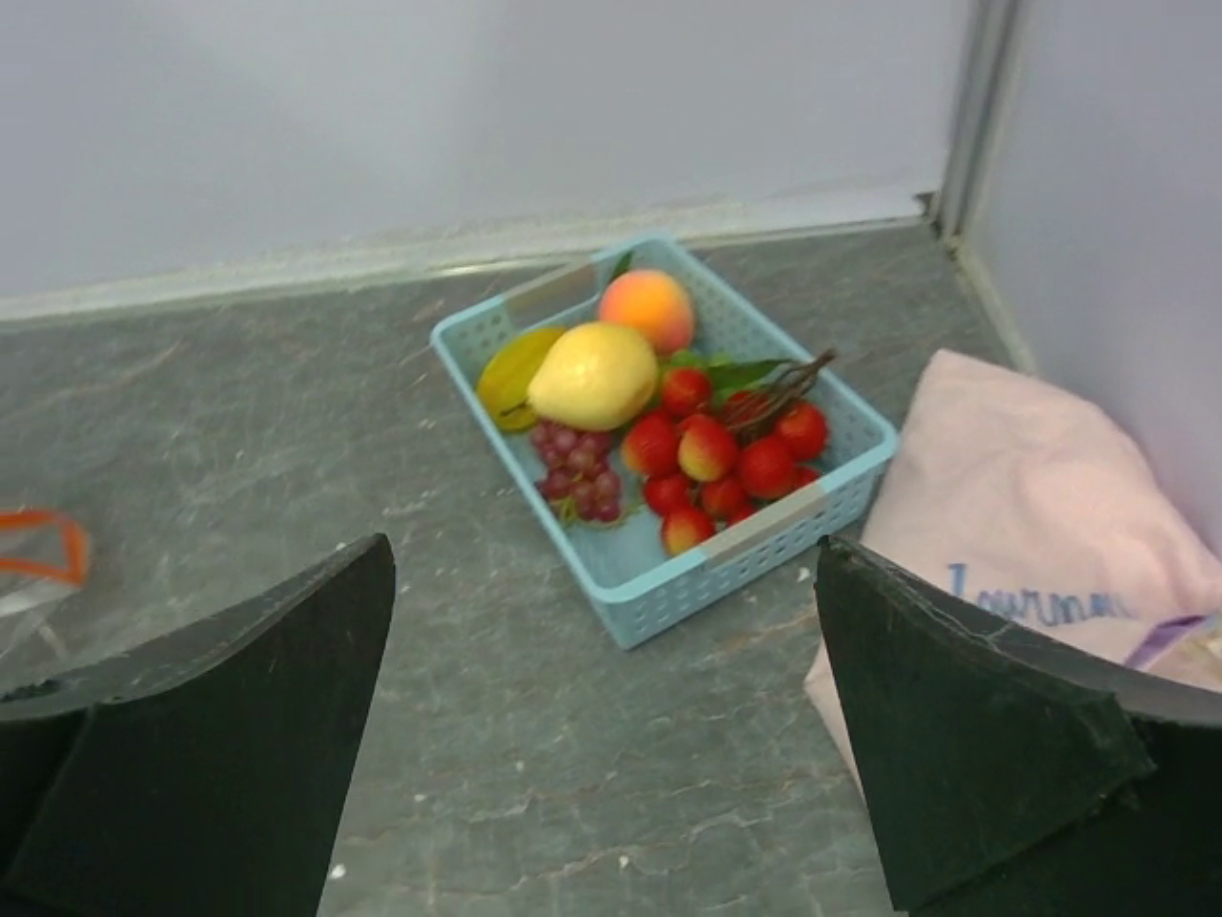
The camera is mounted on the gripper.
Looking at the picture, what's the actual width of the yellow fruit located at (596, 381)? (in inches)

Something like 3 inches.

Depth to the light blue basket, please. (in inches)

Estimated at 16 inches.

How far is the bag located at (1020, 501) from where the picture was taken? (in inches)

Roughly 18 inches.

